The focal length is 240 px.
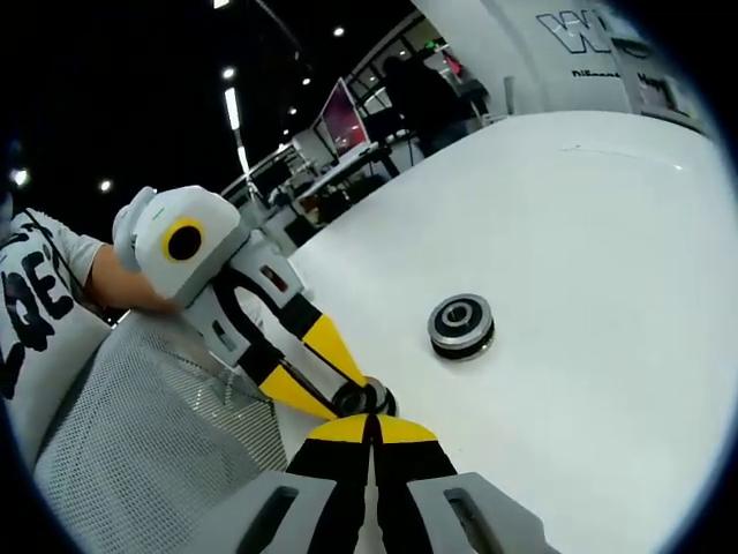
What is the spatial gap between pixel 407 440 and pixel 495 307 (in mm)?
112

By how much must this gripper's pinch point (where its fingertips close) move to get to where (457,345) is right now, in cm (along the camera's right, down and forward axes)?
(4.4, -3.2, 0.3)

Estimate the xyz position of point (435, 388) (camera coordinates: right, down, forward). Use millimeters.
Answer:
(38, 57, 134)

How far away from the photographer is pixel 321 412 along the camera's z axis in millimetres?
125

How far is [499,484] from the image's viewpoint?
0.243ft

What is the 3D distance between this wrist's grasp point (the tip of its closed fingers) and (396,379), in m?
0.031

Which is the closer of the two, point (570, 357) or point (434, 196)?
point (570, 357)

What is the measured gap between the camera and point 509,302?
14.8 cm

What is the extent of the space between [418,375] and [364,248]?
228mm

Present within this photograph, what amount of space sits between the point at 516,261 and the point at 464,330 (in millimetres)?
87

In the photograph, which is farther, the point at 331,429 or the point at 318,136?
the point at 318,136

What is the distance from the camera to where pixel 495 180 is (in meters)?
0.297

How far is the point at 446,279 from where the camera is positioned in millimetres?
200

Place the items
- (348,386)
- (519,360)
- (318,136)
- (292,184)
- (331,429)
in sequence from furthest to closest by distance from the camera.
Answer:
1. (318,136)
2. (292,184)
3. (348,386)
4. (519,360)
5. (331,429)

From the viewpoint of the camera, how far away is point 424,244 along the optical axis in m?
0.264

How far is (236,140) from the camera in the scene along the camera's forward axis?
2.859m

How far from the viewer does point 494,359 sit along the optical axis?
4.97 inches

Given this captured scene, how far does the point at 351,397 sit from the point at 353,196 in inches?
102.67

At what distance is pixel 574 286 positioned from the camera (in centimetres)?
12.2

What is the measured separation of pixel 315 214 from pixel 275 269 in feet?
10.699

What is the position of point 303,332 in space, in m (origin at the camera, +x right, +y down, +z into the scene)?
(-0.040, 0.023, 0.137)

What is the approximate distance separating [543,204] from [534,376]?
0.192m

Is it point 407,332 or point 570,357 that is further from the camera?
point 407,332

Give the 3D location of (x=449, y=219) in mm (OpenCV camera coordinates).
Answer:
(93, -88, 276)

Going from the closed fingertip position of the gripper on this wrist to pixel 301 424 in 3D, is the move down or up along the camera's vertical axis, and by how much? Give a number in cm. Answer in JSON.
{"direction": "down", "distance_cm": 4.0}

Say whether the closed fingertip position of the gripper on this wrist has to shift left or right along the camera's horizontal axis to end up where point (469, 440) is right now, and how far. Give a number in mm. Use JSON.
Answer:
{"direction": "right", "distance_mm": 45}

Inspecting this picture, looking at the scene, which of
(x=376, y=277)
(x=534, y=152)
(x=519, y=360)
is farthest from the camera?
(x=534, y=152)
